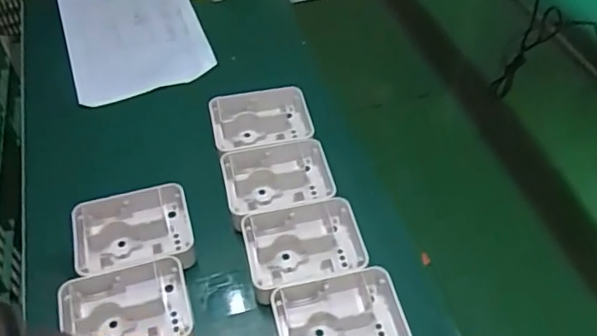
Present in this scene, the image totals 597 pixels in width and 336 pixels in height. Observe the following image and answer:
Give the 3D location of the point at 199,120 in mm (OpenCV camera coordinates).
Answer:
(-154, -74, 880)

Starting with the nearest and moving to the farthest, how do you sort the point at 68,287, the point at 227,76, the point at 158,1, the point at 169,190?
the point at 68,287
the point at 169,190
the point at 227,76
the point at 158,1

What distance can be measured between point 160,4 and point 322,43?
27.8 cm

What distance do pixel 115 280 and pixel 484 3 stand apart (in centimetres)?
81.9

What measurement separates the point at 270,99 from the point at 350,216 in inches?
8.14

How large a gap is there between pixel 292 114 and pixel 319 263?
0.739 ft

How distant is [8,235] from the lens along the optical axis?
777mm

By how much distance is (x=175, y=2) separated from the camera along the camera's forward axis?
931 millimetres

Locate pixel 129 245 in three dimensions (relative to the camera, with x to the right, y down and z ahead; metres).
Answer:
(-0.196, 0.091, 0.653)

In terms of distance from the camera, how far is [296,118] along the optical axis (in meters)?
0.764

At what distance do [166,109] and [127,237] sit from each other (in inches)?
10.60

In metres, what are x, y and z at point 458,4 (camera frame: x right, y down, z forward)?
(0.298, -0.306, 1.048)

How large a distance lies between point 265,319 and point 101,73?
477 millimetres

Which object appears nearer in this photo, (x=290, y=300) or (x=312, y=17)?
(x=290, y=300)

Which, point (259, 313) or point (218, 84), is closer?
point (259, 313)

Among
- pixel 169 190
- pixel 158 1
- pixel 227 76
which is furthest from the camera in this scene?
pixel 158 1

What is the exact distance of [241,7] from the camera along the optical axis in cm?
94.1

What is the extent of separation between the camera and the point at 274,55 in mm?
923

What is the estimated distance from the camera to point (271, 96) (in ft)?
2.462

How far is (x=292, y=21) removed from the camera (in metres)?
0.955

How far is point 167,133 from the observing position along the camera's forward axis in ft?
2.951

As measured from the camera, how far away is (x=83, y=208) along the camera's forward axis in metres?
0.655
